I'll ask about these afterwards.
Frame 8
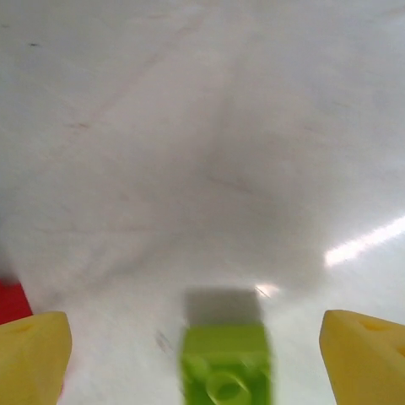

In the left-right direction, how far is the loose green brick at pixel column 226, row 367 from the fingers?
Right: 1.1 cm
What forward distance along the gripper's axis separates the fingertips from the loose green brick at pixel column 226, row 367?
0.7 cm
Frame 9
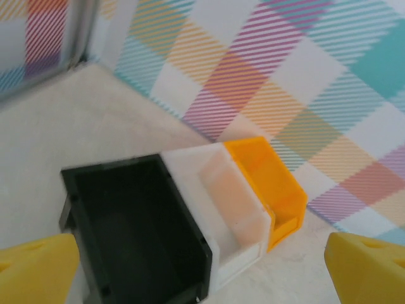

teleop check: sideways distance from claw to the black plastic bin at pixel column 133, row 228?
Left: 8.8 cm
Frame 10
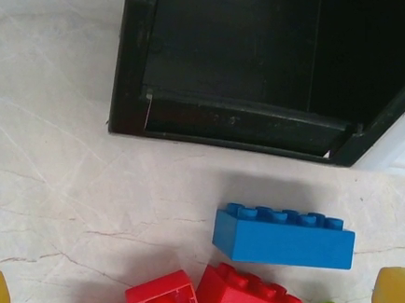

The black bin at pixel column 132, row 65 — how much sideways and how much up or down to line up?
Left: 2.1 cm / up: 4.0 cm
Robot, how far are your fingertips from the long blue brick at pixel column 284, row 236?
9.1 cm
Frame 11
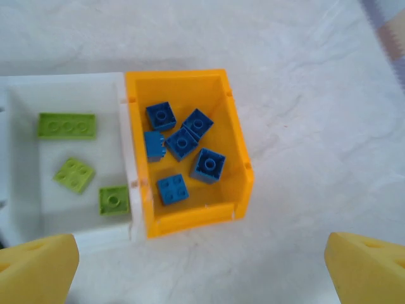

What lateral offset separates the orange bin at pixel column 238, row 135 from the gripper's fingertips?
Right: 4.5 cm
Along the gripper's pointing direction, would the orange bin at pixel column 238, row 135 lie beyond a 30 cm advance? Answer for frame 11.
No
